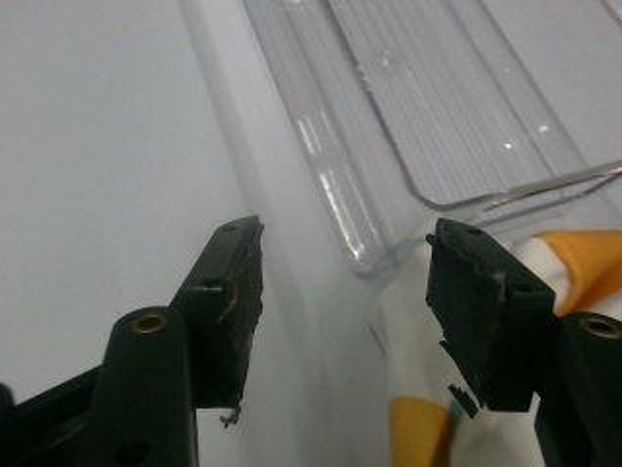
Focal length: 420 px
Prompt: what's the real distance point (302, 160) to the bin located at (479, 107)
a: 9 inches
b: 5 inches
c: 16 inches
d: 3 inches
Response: b: 5 inches

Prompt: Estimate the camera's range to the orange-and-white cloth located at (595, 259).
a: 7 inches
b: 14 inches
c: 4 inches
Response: a: 7 inches

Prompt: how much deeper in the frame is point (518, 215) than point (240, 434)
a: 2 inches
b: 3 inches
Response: b: 3 inches

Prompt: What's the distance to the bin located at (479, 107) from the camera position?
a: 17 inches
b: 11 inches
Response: b: 11 inches

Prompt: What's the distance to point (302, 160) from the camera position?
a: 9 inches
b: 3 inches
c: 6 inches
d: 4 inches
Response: a: 9 inches

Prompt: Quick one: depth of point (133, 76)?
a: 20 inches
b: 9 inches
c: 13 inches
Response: b: 9 inches

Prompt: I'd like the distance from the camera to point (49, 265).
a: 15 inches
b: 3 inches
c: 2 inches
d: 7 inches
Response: d: 7 inches

